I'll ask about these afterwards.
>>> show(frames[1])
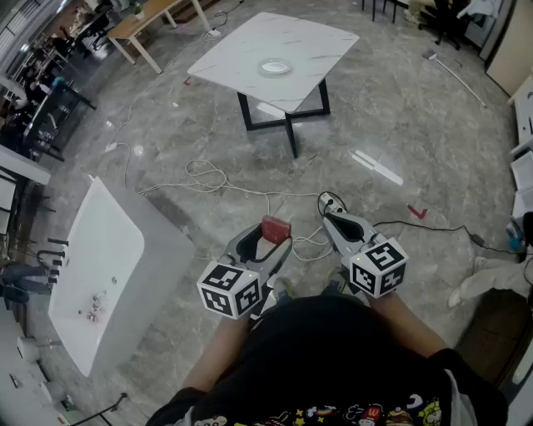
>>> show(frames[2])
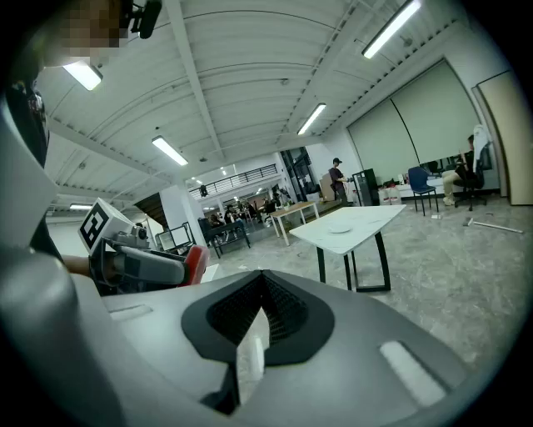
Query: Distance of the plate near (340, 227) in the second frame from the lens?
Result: 78 cm
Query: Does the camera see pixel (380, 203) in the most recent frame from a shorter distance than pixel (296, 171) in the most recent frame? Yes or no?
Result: yes
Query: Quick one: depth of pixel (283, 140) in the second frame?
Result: 415 cm
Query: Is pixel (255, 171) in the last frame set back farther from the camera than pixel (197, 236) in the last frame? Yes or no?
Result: yes
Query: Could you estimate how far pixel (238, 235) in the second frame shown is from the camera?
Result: 404 cm
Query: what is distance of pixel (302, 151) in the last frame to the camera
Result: 497 cm
